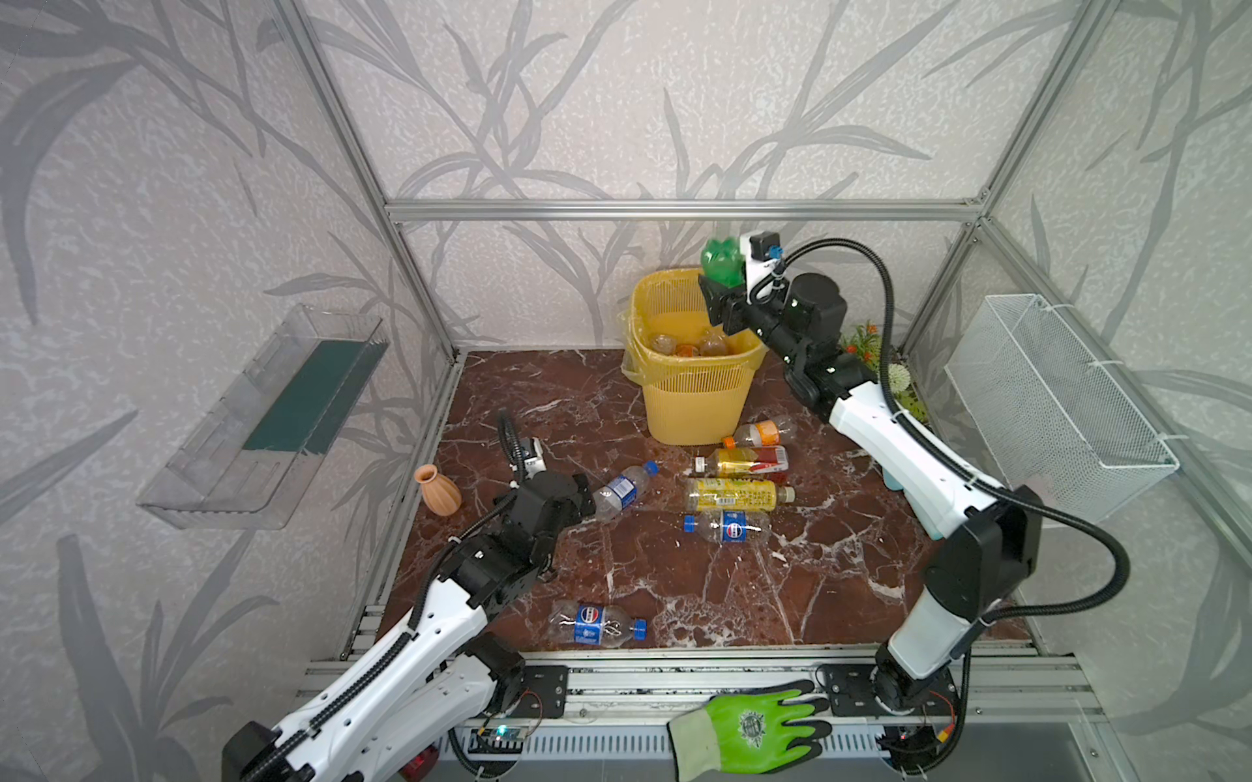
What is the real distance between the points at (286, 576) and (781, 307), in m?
0.840
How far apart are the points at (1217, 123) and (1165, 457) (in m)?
0.413
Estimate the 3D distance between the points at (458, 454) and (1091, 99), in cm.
128.7
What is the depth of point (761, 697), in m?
0.730
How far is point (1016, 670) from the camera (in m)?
0.786
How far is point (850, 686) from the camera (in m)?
0.750
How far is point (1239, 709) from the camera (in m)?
0.567
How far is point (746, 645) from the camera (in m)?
0.804
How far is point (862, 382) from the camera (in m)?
0.568
